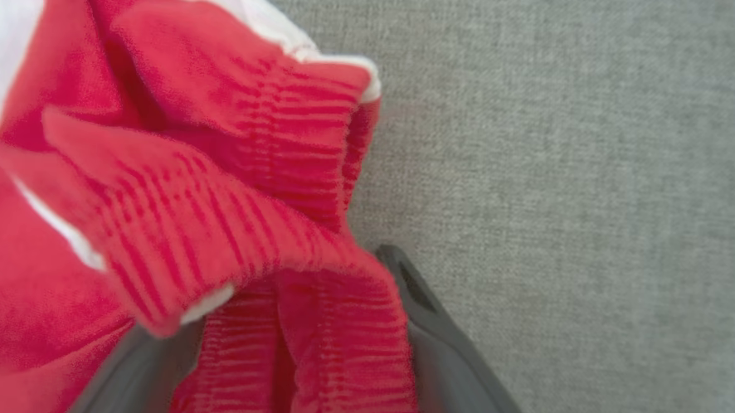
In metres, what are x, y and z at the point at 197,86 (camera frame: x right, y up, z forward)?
(-0.031, 0.022, 0.070)

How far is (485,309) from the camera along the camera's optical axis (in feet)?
0.324

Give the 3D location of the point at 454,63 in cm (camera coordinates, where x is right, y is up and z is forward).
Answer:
(2.0, 3.4, 9.9)

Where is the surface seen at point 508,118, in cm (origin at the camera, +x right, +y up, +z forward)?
(3.2, 2.0, 9.9)

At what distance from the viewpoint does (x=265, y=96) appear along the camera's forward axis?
70 millimetres

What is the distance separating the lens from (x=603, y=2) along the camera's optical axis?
0.331ft

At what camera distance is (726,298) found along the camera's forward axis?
101 mm

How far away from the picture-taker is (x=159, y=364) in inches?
2.58

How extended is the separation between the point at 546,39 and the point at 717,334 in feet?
0.259

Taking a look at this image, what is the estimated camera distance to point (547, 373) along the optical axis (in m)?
0.100

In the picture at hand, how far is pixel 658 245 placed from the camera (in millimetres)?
100

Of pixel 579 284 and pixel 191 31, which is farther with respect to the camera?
pixel 579 284

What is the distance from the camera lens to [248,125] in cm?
6.9

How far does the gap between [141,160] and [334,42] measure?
0.057 metres

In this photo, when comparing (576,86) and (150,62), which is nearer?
(150,62)

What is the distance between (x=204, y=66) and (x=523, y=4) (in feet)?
0.246

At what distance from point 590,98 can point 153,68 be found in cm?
9.5

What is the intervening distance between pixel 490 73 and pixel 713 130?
0.052 m

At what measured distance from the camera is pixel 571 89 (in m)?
0.100

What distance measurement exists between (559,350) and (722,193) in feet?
0.168

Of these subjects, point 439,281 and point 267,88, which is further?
point 439,281
